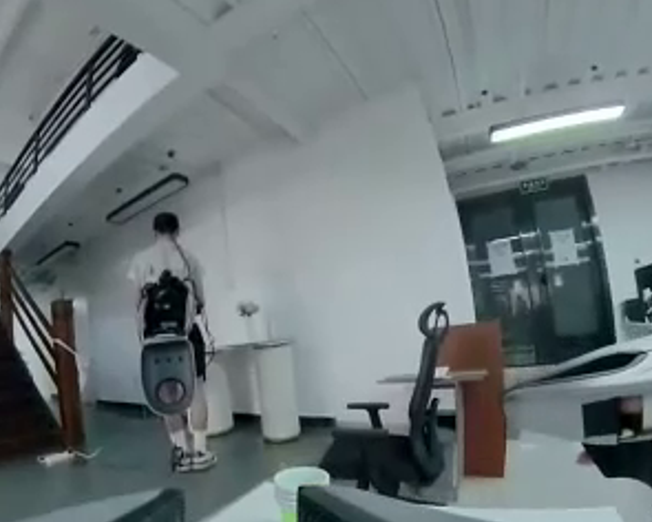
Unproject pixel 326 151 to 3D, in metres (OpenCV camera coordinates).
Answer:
(0.019, -0.897, 2.784)

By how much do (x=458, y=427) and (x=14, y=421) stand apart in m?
3.378

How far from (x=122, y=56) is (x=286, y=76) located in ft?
4.802

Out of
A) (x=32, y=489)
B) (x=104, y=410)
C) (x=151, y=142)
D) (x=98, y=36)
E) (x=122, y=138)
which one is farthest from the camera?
(x=98, y=36)

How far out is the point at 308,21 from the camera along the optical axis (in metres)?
1.891

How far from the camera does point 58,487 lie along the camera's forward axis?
3.990 ft

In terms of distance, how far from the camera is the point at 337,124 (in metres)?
2.777

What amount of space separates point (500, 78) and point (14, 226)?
5111 millimetres

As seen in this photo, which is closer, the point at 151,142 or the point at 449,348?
the point at 449,348

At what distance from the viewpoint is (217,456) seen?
6.288 feet

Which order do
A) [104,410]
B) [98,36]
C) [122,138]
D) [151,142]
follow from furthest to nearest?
[98,36] > [104,410] > [151,142] > [122,138]

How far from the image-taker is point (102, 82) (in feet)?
8.110

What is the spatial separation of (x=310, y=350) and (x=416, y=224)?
48.16 inches

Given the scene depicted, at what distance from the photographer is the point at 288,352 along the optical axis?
238.0 cm

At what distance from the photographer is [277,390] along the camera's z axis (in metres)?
2.251

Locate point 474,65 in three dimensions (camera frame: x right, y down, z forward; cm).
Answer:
(117.2, -149.4, 246.6)

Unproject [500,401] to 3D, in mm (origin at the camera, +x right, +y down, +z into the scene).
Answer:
(1127, 816, 1946)

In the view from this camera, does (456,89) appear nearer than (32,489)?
No

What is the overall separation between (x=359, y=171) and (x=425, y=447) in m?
1.982

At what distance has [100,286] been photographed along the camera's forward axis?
384.4 cm

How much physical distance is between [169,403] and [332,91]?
8.186ft

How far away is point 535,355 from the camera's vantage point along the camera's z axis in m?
4.149

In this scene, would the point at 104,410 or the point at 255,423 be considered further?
the point at 104,410
